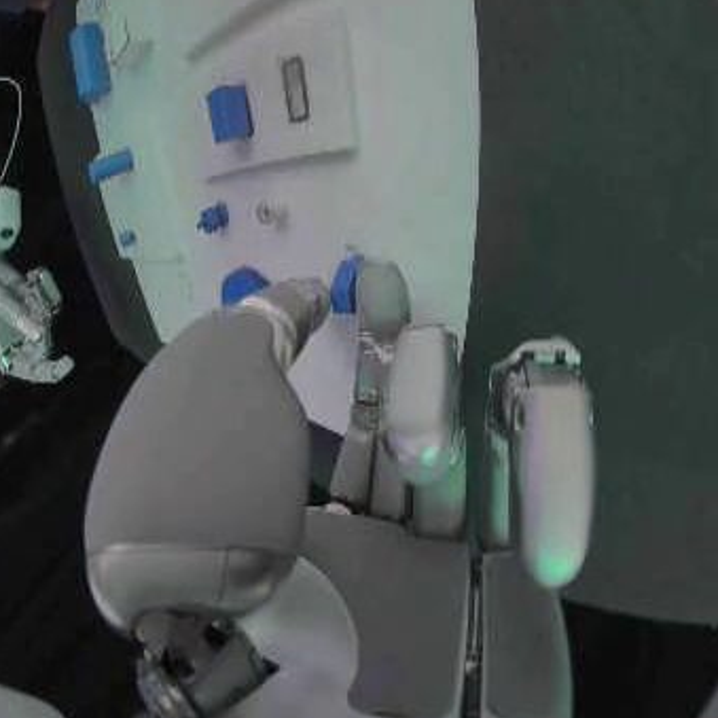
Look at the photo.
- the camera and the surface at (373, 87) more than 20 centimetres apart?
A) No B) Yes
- A
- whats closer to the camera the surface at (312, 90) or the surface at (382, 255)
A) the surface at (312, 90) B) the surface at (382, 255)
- A
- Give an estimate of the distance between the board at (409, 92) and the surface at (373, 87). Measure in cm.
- 1.6 centimetres
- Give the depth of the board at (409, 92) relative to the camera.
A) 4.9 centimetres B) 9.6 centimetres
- B
